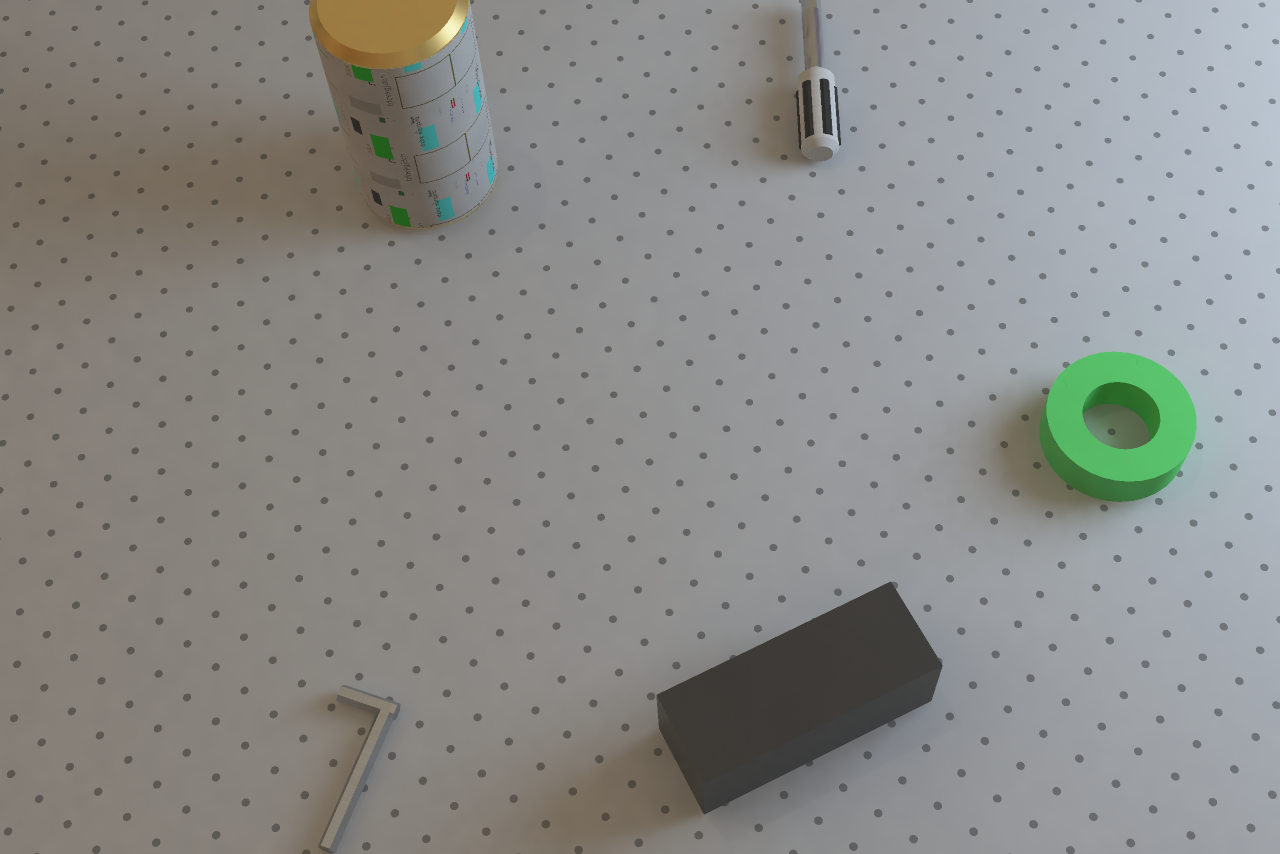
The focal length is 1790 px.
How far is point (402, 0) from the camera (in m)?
0.733
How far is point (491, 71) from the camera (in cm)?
86.9
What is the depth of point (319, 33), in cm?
72.9
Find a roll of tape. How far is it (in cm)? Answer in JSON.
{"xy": [1133, 393], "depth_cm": 75.8}
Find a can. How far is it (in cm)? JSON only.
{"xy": [409, 105], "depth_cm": 74.4}
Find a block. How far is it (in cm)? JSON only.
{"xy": [797, 696], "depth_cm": 67.2}
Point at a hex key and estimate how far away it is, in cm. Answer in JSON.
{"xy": [362, 762], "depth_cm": 70.0}
